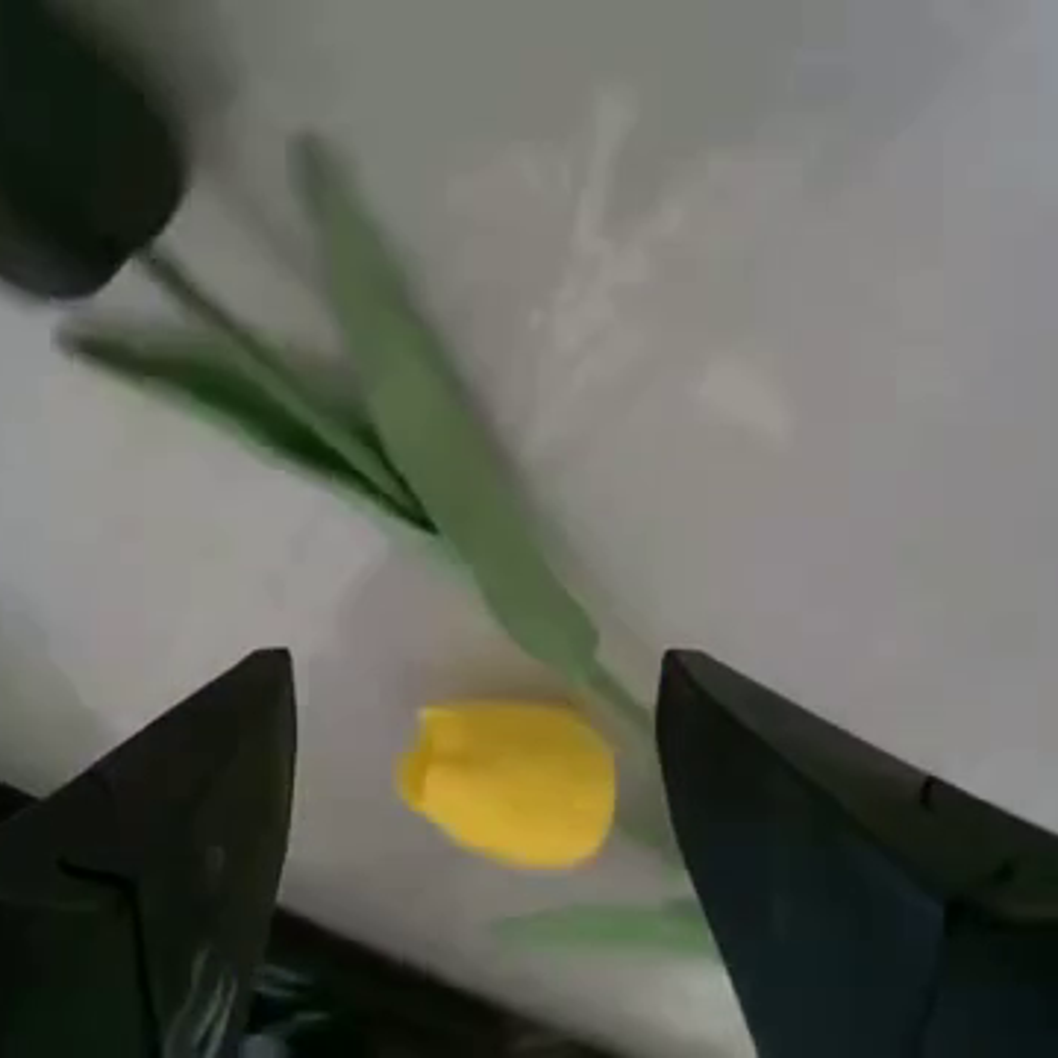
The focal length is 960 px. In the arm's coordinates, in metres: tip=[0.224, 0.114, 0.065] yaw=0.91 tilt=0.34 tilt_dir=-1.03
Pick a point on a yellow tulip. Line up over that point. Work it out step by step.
Yellow tulip: at (509, 780)
Where the gripper would land: (508, 381)
Gap right in the image ≈ 0.009 m
Gap up in the image ≈ -0.091 m
Image right, in the arm's axes = (cos(yaw), sin(yaw)) = (cos(0.91), sin(0.91)) = (0.614, 0.790)
Image up, in the arm's axes = (-sin(yaw), cos(yaw)) = (-0.790, 0.614)
Move = gap right × image right + gap up × image up = 0.009 × (0.614, 0.790) + (-0.091) × (-0.790, 0.614) = (0.077, -0.049) m
Goal = tip + move = (0.224, 0.114) + (0.077, -0.049) = (0.301, 0.065) m
Distance to move = √(0.077² + (-0.049)²) = 0.091 m
Lined up before moving (within 0.02 m)? 0.091 ≥ 0.02, so no
